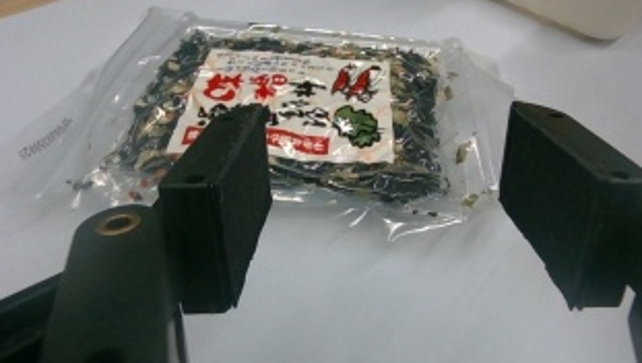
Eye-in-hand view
Depth estimate for the surface at (25, 29), please. Roughly 13 inches
What depth would a depth sensor at the camera report for the surface at (221, 54)? Roughly 12 inches
Does the surface at (300, 287) lie beyond 5.5 inches of the camera? (Y/N) Y
